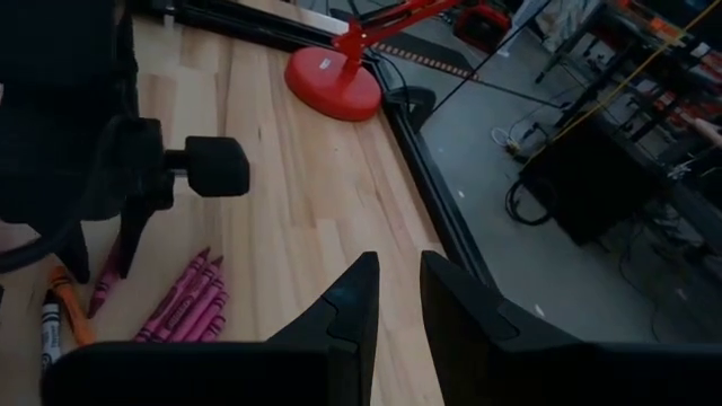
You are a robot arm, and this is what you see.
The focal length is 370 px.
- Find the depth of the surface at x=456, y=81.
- 3063 mm
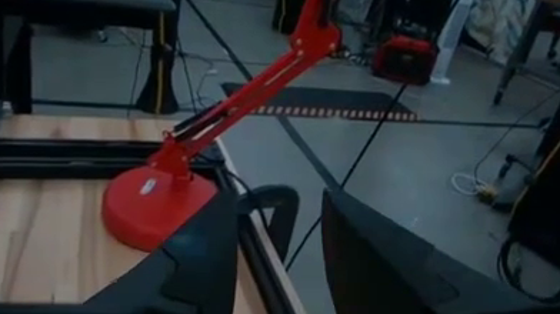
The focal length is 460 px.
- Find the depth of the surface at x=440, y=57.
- 4204 mm
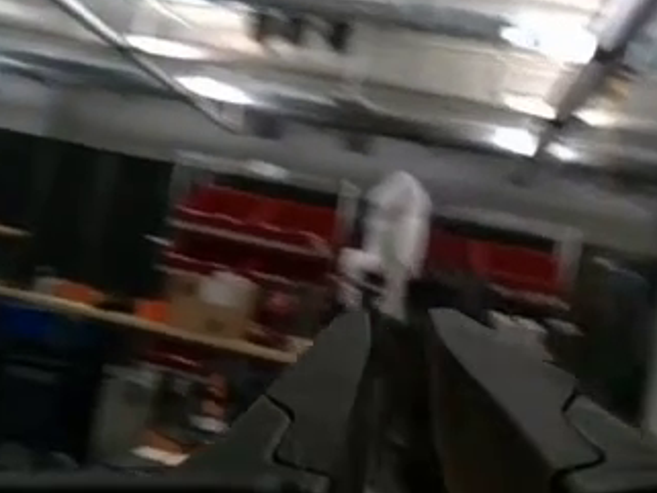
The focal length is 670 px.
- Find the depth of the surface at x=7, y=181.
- 4907 mm
